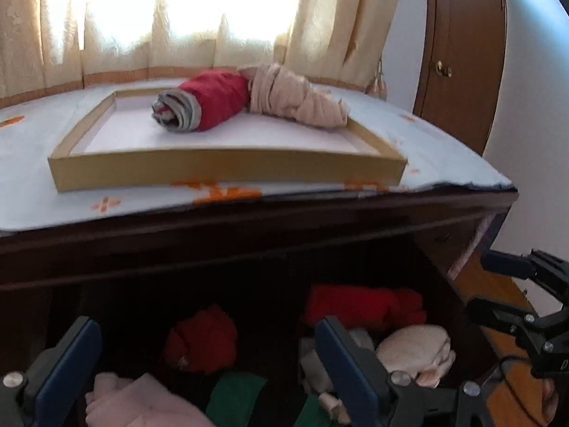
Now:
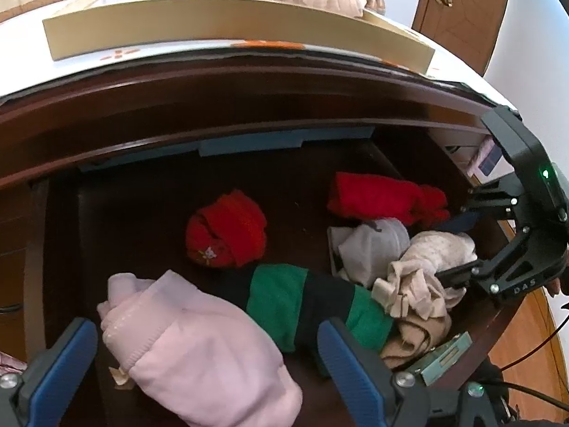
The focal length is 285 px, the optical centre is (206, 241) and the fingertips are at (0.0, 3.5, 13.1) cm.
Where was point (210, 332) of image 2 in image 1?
[167, 426]
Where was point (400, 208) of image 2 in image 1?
[371, 316]
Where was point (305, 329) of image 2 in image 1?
out of view
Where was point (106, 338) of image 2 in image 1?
[88, 420]
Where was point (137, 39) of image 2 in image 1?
[125, 180]
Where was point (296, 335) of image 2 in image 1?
out of view
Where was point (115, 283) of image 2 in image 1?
[100, 380]
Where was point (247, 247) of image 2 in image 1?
[217, 357]
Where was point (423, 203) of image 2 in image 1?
[395, 309]
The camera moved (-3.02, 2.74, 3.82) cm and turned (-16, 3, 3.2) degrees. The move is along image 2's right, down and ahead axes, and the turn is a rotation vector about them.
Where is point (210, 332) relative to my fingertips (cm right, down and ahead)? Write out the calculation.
In image 1: (167, 426)
Lens distortion: too large to triangulate
Depth by eye ≈ 14.4 cm
Right of the camera ≈ 0.2 cm
Down from the camera ≈ 4.8 cm
From the fingertips = (right, down, depth) - fingertips = (0.2, 4.8, 14.4) - (0.0, 3.5, 13.1) = (0.2, 1.3, 1.3) cm
Would the fingertips close on that exact spot? maybe
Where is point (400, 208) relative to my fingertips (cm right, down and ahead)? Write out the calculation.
In image 1: (371, 316)
Lens distortion: too large to triangulate
Depth by eye ≈ 21.7 cm
Right of the camera ≈ 17.9 cm
Down from the camera ≈ -3.0 cm
From the fingertips = (right, down, depth) - fingertips = (17.9, -3.0, 21.7) - (0.0, 3.5, 13.1) = (17.9, -6.5, 8.6) cm
Would the fingertips close on that exact spot? no
